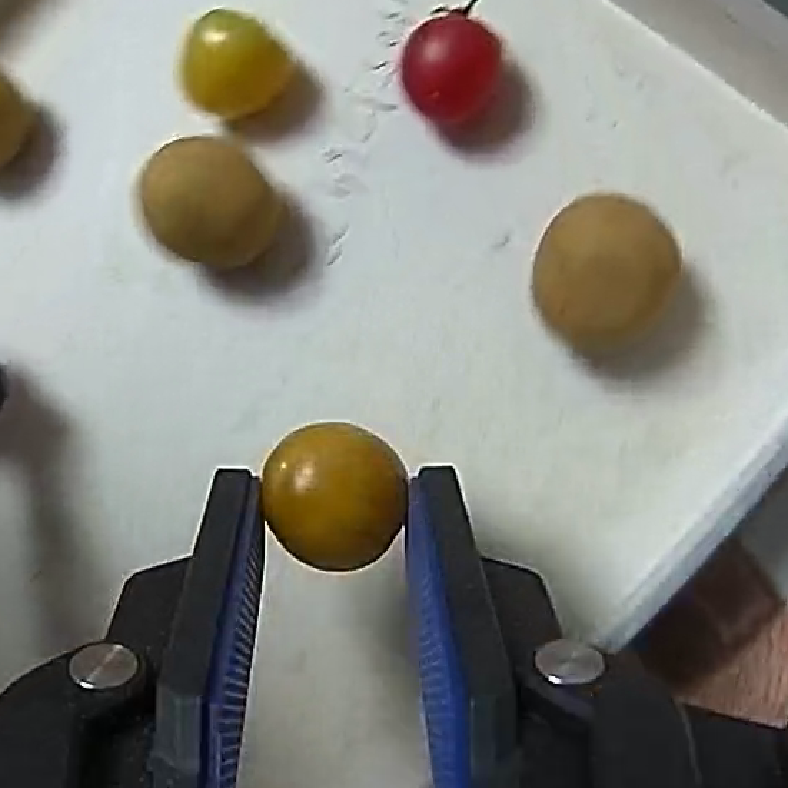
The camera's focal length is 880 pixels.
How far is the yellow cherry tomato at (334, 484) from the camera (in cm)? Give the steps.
Real span: about 2.1 cm
Edge pixels: (334, 422), (334, 572)
Span in the image = 572 - 422 = 150 px
Distance from the camera = focal length * real span / span in the image = 880 * 2.1 / 150 = 12.3 cm
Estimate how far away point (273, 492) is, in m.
0.119
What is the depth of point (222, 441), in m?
0.165
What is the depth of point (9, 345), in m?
0.186
